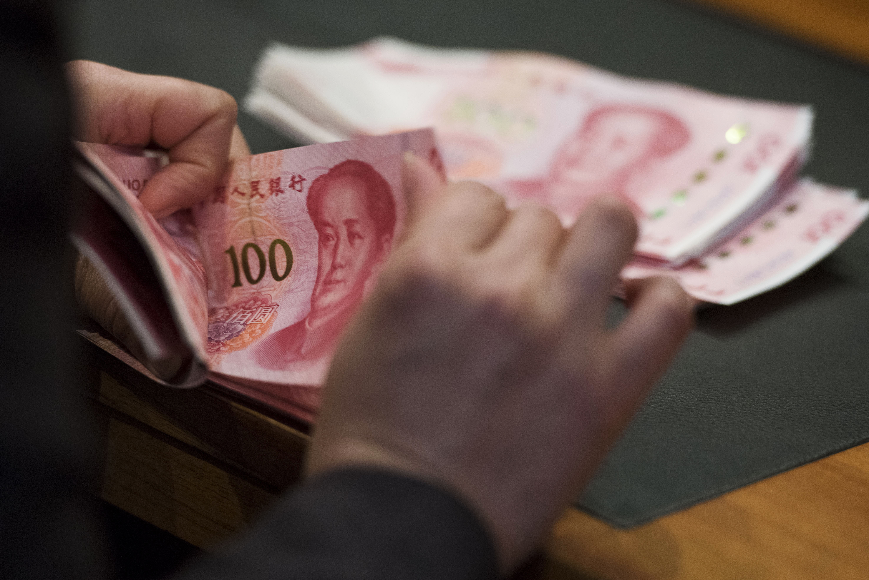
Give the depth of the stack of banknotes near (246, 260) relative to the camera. 0.289 metres
